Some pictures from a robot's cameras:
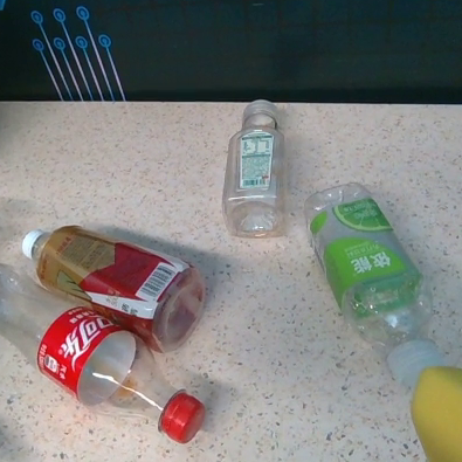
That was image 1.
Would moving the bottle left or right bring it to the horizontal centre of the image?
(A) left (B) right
B
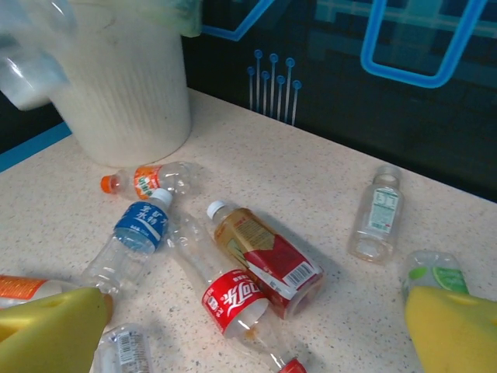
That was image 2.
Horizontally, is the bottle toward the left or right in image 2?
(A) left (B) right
B
